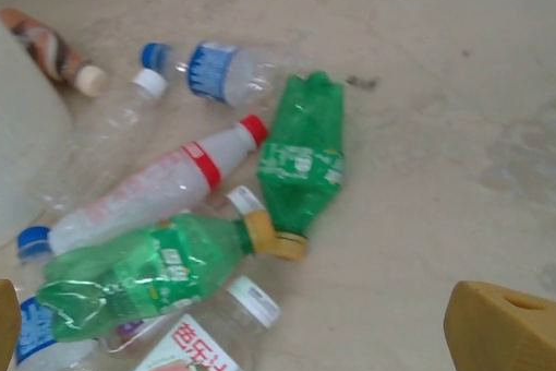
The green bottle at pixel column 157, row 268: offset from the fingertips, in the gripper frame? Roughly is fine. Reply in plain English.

The hand-frame displacement from the fingertips to the green bottle at pixel column 157, row 268 is 5 centimetres left, 12 centimetres down and 14 centimetres forward.

